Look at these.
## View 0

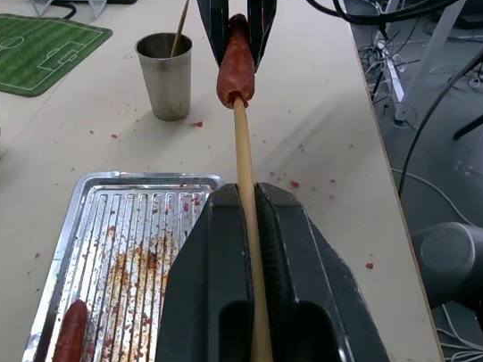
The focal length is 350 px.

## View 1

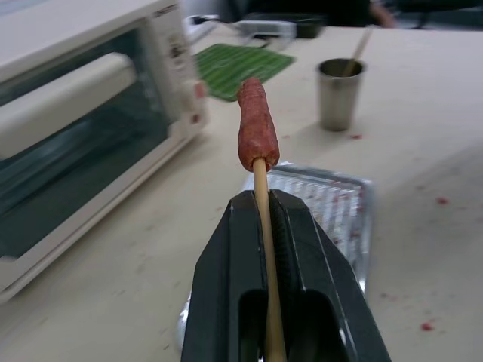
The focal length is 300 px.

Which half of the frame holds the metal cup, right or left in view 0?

Left.

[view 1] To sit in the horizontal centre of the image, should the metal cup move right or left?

Left.

